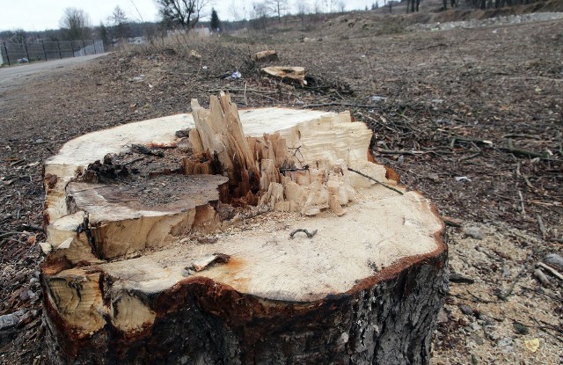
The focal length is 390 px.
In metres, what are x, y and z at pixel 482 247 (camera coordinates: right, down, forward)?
(1.30, 0.42, 2.52)

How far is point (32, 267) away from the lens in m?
2.23

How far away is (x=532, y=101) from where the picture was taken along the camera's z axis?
5035 millimetres

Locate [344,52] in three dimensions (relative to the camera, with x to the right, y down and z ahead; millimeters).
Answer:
(1750, -3623, 10883)

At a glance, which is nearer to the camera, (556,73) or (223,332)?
(223,332)

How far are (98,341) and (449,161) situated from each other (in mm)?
3472

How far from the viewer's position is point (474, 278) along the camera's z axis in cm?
226

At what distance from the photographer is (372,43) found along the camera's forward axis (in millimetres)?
12820

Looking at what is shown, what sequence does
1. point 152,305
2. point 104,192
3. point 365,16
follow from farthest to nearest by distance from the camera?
point 365,16 > point 104,192 > point 152,305

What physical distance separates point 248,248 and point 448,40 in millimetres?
12227

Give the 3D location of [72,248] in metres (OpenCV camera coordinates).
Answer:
(-0.64, 0.20, 1.20)

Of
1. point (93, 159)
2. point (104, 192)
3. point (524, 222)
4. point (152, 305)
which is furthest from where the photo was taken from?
point (524, 222)

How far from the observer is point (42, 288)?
125 centimetres

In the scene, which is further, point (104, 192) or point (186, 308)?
point (104, 192)

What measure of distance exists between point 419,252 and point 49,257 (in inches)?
45.4

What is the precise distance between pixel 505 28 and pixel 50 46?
22.8m

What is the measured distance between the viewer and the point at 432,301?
142 cm

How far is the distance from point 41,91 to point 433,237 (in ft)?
27.3

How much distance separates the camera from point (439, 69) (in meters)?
7.37

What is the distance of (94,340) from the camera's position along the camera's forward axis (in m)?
1.15

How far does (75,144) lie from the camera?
217 centimetres

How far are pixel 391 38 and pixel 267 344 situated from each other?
14.9 meters

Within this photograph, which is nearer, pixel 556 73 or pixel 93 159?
pixel 93 159
